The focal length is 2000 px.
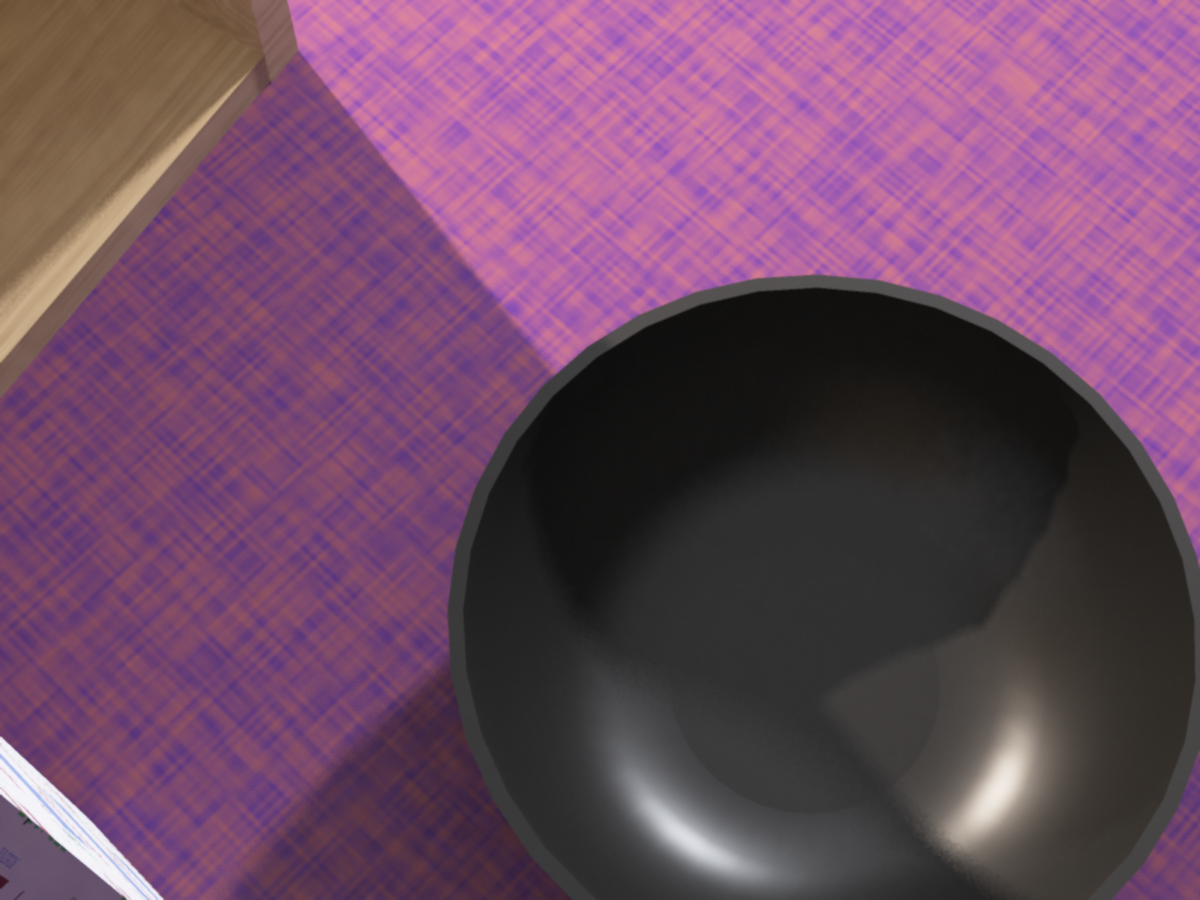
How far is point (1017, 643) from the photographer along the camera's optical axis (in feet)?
1.39

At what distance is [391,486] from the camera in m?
0.45

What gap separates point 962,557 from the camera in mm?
432

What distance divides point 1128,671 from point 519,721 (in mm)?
123

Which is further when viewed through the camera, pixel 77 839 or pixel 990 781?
pixel 990 781

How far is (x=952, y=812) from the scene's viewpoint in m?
0.41

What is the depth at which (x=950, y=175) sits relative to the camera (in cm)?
47.7

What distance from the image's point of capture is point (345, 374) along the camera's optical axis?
0.46 m

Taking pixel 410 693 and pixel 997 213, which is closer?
pixel 410 693

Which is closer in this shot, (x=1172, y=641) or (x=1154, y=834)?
(x=1154, y=834)

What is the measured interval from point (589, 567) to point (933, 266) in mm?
113

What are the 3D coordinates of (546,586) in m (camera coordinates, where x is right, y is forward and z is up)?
(-0.011, 0.417, -0.028)

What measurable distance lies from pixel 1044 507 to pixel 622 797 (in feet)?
0.35

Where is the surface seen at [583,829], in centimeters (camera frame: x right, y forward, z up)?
(-0.3, 39.5, -7.5)

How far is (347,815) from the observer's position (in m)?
0.42

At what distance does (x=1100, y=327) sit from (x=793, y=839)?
0.464 feet

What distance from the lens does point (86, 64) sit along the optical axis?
18.61 inches

